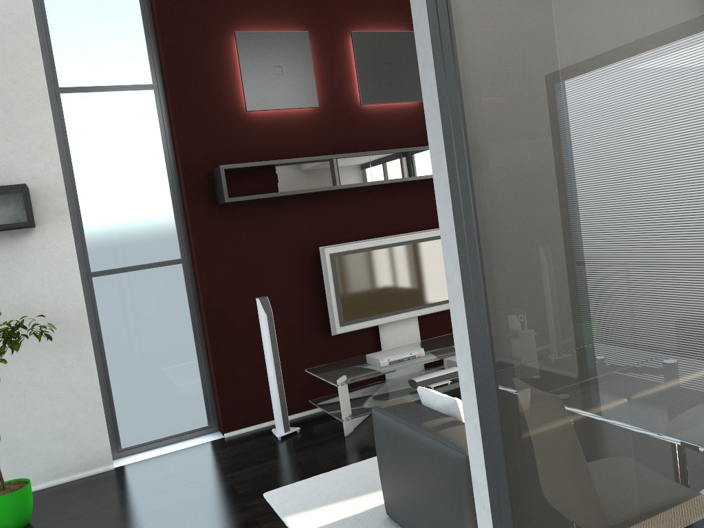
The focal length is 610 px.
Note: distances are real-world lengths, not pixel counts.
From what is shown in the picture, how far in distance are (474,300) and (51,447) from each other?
462 cm

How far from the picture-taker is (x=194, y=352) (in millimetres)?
5357

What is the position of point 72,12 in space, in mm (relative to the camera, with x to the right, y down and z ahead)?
(-2255, -2033, 4919)

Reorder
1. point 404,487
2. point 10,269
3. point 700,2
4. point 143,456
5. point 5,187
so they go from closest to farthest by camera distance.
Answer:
1. point 700,2
2. point 404,487
3. point 5,187
4. point 10,269
5. point 143,456

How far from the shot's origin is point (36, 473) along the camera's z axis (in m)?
4.66

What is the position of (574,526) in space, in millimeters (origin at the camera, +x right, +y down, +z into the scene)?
(343, 405, 942)

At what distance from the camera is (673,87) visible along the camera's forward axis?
679mm

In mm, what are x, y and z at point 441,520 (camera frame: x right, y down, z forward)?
(412, 1186, 2823)

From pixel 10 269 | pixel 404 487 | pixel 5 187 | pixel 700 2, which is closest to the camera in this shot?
pixel 700 2

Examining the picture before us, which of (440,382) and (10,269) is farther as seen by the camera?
(440,382)

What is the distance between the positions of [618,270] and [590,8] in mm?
332

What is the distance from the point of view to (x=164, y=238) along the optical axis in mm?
5238

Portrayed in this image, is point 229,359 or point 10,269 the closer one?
point 10,269

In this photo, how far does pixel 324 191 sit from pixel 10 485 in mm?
3223

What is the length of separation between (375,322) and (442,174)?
4583mm

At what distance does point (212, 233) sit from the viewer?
5.19 metres

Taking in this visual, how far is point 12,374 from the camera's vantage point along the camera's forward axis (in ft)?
15.0

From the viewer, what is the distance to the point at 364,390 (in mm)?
5568

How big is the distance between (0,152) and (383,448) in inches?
140

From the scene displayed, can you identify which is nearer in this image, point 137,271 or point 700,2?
point 700,2

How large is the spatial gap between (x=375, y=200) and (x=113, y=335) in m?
2.64

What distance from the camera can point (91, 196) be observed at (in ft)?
16.4

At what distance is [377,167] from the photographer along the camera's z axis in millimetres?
5512
